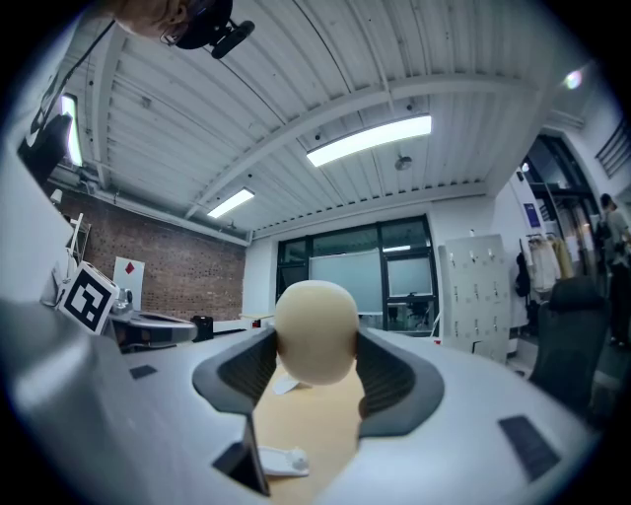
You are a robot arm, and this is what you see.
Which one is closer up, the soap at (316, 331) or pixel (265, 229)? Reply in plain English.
The soap at (316, 331) and pixel (265, 229) differ in depth, and the closer of them is the soap at (316, 331).

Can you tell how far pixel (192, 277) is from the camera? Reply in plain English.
Pixel (192, 277) appears at a camera distance of 267.9 centimeters.

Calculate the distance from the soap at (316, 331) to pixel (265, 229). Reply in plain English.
Straight-line distance, the soap at (316, 331) to pixel (265, 229): 387.0 centimeters.

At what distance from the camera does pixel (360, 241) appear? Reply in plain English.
The camera sees pixel (360, 241) at a depth of 292.3 centimeters.

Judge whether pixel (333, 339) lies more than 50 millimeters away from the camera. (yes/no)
yes

